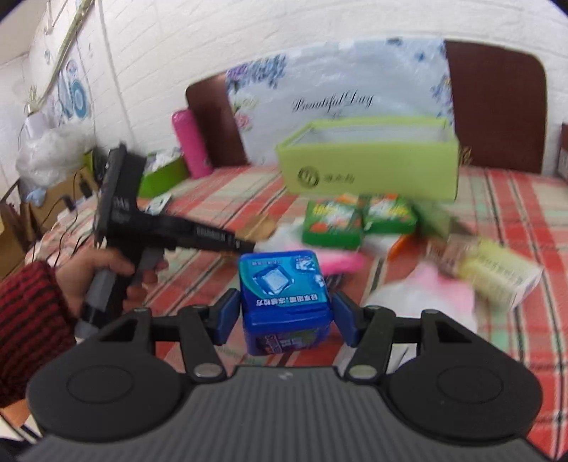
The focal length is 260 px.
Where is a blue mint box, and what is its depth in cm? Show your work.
Position in the image: (284, 299)
Opposite edges: (242, 306), (328, 296)
Apparent size = sqrt((328 - 242)^2 + (306 - 296)^2) = 87 px
Physical size: about 4.1 cm
Distance from the camera = focal length * physical size / apparent size = 260 * 4.1 / 87 = 12.3 cm
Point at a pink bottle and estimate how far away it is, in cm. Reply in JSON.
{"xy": [184, 122], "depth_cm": 60.9}
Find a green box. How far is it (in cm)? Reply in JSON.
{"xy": [405, 156], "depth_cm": 32.2}
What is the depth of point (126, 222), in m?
0.194
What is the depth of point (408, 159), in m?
0.321
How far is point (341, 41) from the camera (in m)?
0.409
